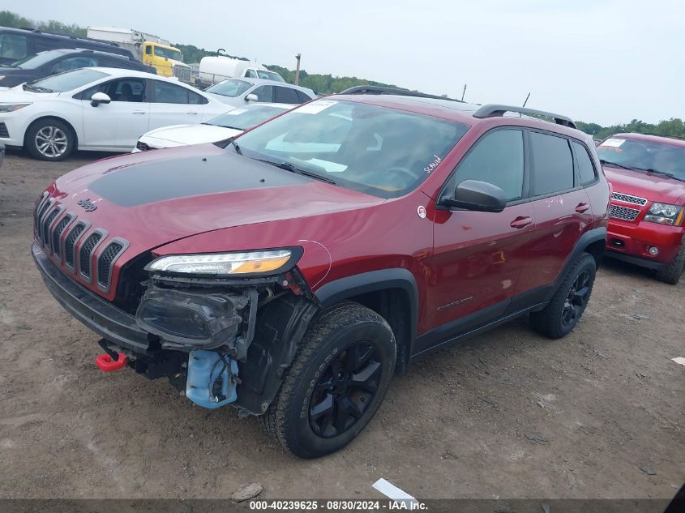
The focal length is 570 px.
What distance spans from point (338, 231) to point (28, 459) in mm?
1771

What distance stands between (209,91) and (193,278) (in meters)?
12.0

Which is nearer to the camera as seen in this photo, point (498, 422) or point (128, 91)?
point (498, 422)

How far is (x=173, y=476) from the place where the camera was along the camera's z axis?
2.66 meters

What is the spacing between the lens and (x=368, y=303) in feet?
10.1

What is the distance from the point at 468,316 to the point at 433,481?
110cm

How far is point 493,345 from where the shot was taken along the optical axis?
15.5ft

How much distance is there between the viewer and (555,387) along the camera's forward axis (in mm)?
4164

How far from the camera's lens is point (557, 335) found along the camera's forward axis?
4938mm

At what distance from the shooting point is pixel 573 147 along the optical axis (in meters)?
4.62

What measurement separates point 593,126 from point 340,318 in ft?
60.7

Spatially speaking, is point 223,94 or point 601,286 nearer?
point 601,286

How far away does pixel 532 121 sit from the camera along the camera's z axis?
4.11 metres

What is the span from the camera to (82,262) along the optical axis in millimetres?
2684

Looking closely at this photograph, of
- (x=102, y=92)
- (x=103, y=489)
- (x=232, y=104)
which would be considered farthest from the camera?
(x=232, y=104)

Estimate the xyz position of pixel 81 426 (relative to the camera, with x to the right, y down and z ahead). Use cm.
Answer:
(-133, 87, 289)

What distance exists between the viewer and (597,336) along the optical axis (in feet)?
17.3

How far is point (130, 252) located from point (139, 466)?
1.04 m

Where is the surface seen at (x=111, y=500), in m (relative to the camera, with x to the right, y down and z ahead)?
(-1.00, 1.06, 2.47)

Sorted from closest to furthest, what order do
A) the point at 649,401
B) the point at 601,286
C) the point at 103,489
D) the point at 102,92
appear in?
1. the point at 103,489
2. the point at 649,401
3. the point at 601,286
4. the point at 102,92

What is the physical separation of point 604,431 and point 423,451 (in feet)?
4.42

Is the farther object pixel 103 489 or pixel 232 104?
pixel 232 104

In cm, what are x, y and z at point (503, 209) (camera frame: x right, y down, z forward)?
(95, -28, 335)
